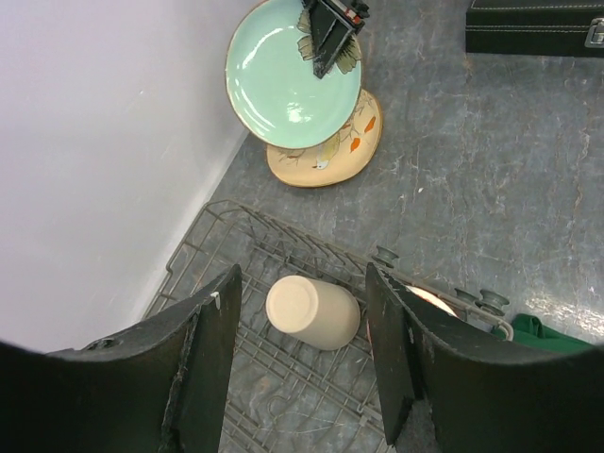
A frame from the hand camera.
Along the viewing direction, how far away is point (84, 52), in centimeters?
46.7 centimeters
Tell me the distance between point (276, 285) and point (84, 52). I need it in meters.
0.387 meters
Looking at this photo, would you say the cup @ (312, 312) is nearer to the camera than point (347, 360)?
yes
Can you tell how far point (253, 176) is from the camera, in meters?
0.661 meters
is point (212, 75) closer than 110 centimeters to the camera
yes
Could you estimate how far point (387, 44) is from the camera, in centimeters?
66.1 centimeters
